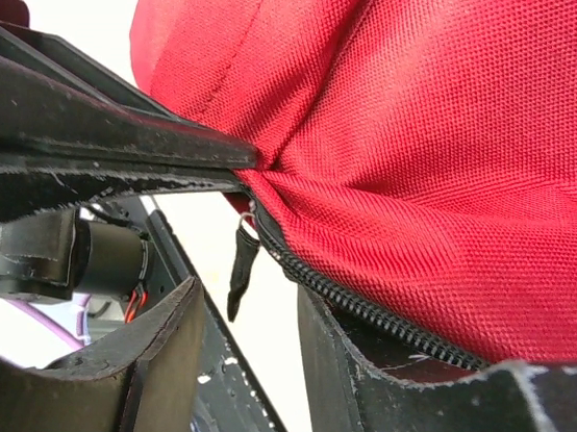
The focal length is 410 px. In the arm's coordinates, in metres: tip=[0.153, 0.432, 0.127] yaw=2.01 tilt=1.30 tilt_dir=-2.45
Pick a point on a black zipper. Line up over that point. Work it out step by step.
Black zipper: at (353, 301)
Going straight down, the gripper lands at: (248, 286)
Error right in the picture: about 0.050 m
Error up in the picture: about -0.012 m
Picture right, in the arm's axes = (cos(yaw), sin(yaw)) = (cos(2.01), sin(2.01)) = (-0.425, 0.905)
Picture up, in the arm's axes = (-sin(yaw), cos(yaw)) = (-0.905, -0.425)
Move = error right * picture right + error up * picture up = 0.050 * (-0.425, 0.905) + (-0.012) * (-0.905, -0.425) = (-0.010, 0.050) m
Target = tip + move = (0.153, 0.432) + (-0.010, 0.050) = (0.143, 0.482) m
Distance to move = sqrt((-0.010)^2 + 0.050^2) = 0.051 m
Already lined up (within 0.02 m)? 0.051 >= 0.02, so no
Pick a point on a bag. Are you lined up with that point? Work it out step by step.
Bag: at (406, 108)
Going straight down, the gripper lands at: (248, 286)
Error right in the picture: about 0.067 m
Error up in the picture: about 0.040 m
Picture right, in the arm's axes = (cos(yaw), sin(yaw)) = (cos(2.01), sin(2.01)) = (-0.425, 0.905)
Picture up, in the arm's axes = (-sin(yaw), cos(yaw)) = (-0.905, -0.425)
Move = error right * picture right + error up * picture up = 0.067 * (-0.425, 0.905) + 0.040 * (-0.905, -0.425) = (-0.065, 0.044) m
Target = tip + move = (0.153, 0.432) + (-0.065, 0.044) = (0.088, 0.476) m
Distance to move = sqrt((-0.065)^2 + 0.044^2) = 0.078 m
Lined up (within 0.02 m)? 0.078 >= 0.02, so no
